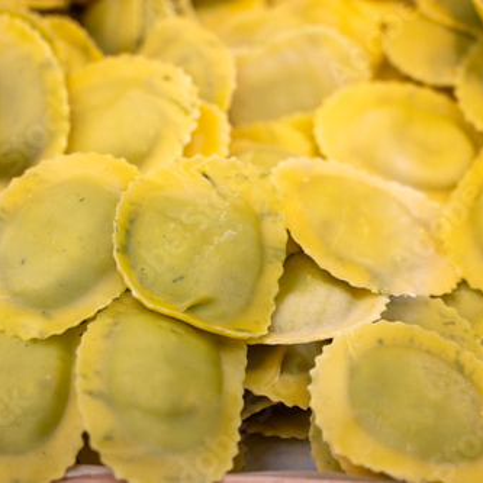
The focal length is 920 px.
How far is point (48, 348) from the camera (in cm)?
24.7
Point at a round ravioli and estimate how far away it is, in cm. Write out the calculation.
Pixel: (364, 228)
Edges: (273, 171), (454, 285)
Apparent size = sqrt((454 - 273)**2 + (285 - 171)**2) = 214 px
Actual size ~ 6.4 cm
Distance = focal length * actual size / apparent size = 920 * 6.4 / 214 = 27.5 cm
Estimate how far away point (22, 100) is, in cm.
30.2
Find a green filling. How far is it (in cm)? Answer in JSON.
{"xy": [419, 405], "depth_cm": 23.7}
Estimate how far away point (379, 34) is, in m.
0.35
